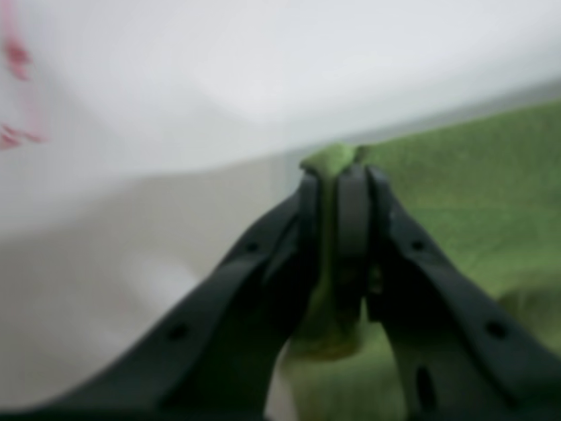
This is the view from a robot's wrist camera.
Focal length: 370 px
Query: Please tell me the depth of the point at <555, 307> as seen from the camera. In inches, please. Leave out the unit.
Result: 4.9
Query: Give me the range from the camera to the point at <135, 189>. In inches, please. Leave out the unit.
Result: 7.4
Query: Work out how far the point at <464, 311> is from the camera's viewpoint. In inches, please. Leave out the unit.
Result: 2.4
Query: Which is closer: the point at <164, 225>, the point at <22, 385>?
Result: point at <164, 225>
Query: How far away does the point at <61, 72> sit from the point where this was shot? In inches, please. Leave out the unit.
Result: 7.6
